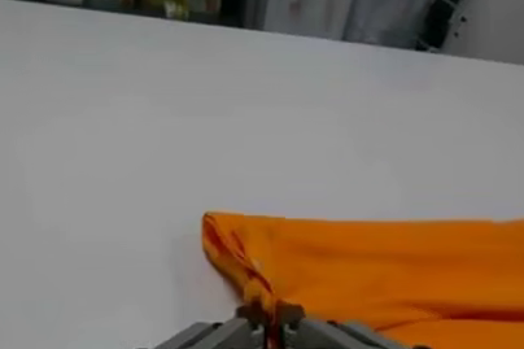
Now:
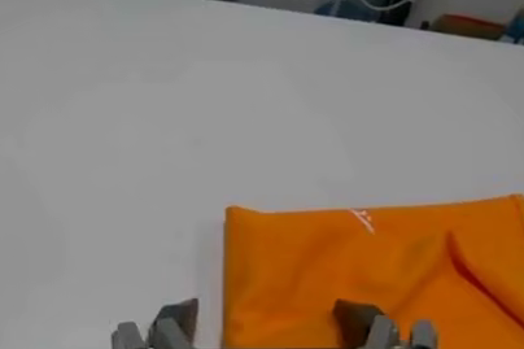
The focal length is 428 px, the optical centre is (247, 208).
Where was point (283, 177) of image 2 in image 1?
[130, 142]
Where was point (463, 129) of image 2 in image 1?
[365, 120]
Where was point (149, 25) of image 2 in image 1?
[77, 35]
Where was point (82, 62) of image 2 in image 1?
out of view
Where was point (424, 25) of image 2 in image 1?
hidden
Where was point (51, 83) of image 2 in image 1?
out of view
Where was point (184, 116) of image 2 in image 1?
[63, 95]
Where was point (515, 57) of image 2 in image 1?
[471, 70]
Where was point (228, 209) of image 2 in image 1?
moved
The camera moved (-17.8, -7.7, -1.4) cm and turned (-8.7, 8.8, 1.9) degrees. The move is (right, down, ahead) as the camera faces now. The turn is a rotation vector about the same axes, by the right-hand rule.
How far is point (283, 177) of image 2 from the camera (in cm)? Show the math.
Match in image 1: (130, 142)
Lens distortion: small
Corrected for the turn = (130, 142) rotated by (8.7, -8.8, -1.9) degrees = (46, 73)
Disparity in x = 46 − 283 = -237 px
Pixels from centre = 46 − 247 = -201 px
Depth = (focal length × move right − pixels from centre × move ahead) / disparity = (428 × (-17.8) − (-201) × (-1.4)) / (-237) = (-7618.4 − 281.4) / (-237) = -7899.8 / (-237) = 33.3 cm
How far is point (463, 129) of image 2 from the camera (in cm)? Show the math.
Match in image 1: (365, 120)
Lens distortion: small
Corrected for the turn = (365, 120) rotated by (8.7, -8.8, -1.9) degrees = (296, 50)
Disparity in x = 296 − 463 = -167 px
Pixels from centre = 296 − 247 = 49 px
Depth = (focal length × move right − pixels from centre × move ahead) / disparity = (428 × (-17.8) − 49 × (-1.4)) / (-167) = (-7618.4 − (-68.6)) / (-167) = -7549.8 / (-167) = 45.2 cm
